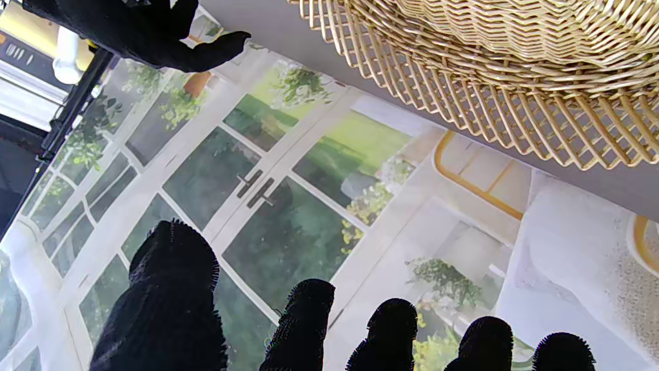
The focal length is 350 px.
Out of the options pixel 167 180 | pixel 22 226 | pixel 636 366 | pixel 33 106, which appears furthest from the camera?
pixel 33 106

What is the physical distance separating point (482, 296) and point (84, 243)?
38.85 inches

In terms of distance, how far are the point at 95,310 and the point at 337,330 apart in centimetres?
62.4

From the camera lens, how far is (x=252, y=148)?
2.617ft

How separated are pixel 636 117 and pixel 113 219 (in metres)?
1.054

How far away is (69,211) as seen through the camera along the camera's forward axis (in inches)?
41.45

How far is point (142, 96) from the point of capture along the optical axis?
111.5 cm

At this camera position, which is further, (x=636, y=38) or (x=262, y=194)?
(x=262, y=194)

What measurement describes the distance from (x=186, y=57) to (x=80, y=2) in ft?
0.285

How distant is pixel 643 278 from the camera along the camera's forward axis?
373 mm

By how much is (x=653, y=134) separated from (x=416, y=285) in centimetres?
36.9

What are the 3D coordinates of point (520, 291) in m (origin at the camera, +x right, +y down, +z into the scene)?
(0.251, 0.139, 0.441)

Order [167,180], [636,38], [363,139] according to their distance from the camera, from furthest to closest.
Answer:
[167,180] > [363,139] > [636,38]

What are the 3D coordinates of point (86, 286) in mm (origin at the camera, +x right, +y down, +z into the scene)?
(-597, 250, 872)

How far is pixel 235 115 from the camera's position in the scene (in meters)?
0.870

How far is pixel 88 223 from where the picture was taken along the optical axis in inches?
38.55

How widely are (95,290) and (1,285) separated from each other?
473 mm

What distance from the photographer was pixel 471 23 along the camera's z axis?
27.6 centimetres

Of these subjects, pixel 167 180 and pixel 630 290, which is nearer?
pixel 630 290

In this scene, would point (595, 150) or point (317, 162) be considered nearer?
point (595, 150)

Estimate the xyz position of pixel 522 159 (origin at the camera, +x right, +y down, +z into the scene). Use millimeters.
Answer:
(283, -37, 505)

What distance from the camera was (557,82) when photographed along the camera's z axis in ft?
0.841

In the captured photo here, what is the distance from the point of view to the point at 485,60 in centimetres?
29.0
